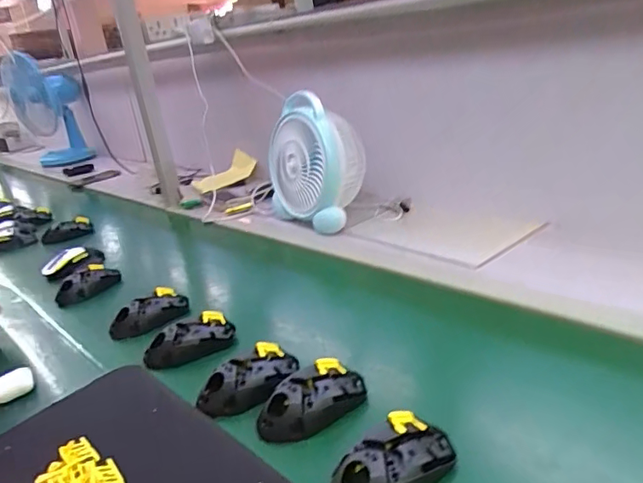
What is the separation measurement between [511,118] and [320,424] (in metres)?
0.80

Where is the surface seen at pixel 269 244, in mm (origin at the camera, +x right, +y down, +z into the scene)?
(-104, 6, 1027)

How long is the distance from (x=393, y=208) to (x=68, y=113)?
5.103 ft

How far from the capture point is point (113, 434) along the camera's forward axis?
0.52 metres

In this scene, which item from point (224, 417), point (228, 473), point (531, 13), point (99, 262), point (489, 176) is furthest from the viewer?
point (489, 176)

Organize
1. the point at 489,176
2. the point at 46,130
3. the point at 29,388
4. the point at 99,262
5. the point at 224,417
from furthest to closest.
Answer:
the point at 46,130 → the point at 489,176 → the point at 99,262 → the point at 29,388 → the point at 224,417

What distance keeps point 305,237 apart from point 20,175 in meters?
1.44

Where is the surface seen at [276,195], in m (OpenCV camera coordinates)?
(-0.101, -0.105, 1.165)

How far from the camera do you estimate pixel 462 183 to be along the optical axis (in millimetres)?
1189

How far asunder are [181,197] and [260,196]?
0.785 ft

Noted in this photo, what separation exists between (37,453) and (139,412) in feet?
0.34

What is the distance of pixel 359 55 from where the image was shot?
1.06m

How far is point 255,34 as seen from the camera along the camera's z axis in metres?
1.25

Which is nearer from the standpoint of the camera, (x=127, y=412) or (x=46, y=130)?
(x=127, y=412)

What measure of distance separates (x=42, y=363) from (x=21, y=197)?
1.30 m

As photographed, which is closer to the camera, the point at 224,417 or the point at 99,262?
the point at 224,417

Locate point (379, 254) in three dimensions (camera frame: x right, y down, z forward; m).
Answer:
(0.103, 0.023, 0.905)

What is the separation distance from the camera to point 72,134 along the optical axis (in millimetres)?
2107

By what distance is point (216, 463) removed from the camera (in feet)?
1.52

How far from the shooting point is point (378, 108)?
1.14 m

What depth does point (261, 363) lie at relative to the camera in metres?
0.57

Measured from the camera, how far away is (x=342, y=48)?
41.88 inches

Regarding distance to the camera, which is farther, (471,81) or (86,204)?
(86,204)
